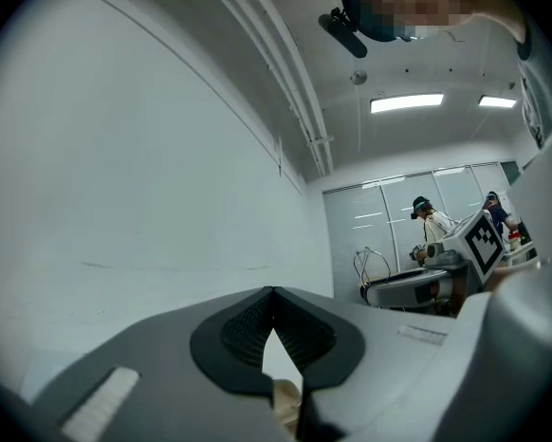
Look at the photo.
Operator: Which has more distance from the camera: the point at (332, 189) or the point at (203, 154)?
Robot: For the point at (203, 154) versus the point at (332, 189), the deeper object is the point at (332, 189).
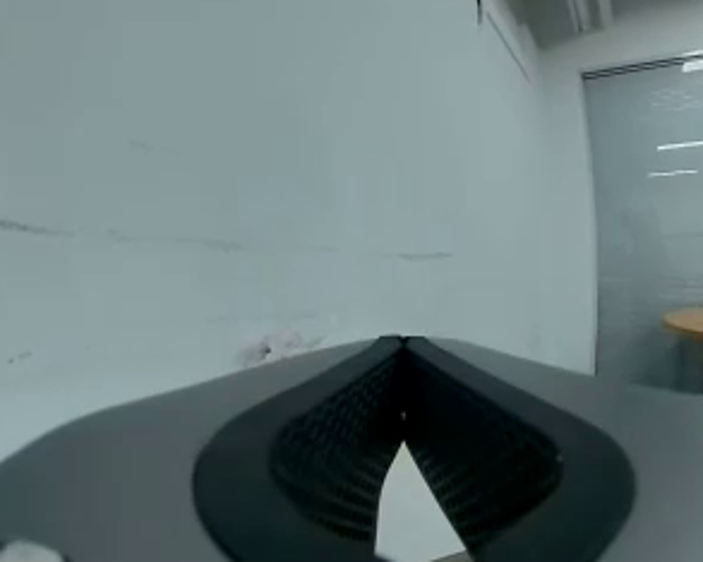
Operator: Which has more distance from the camera: the point at (579, 49) or the point at (485, 339)?
Robot: For the point at (485, 339) versus the point at (579, 49), the deeper object is the point at (579, 49).
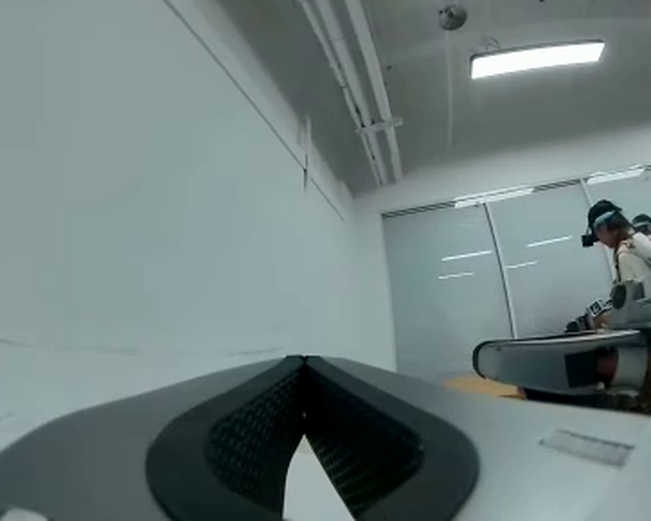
Operator: Which has more distance from the camera: the point at (148, 326) or the point at (421, 317)?
Robot: For the point at (421, 317) versus the point at (148, 326), the deeper object is the point at (421, 317).
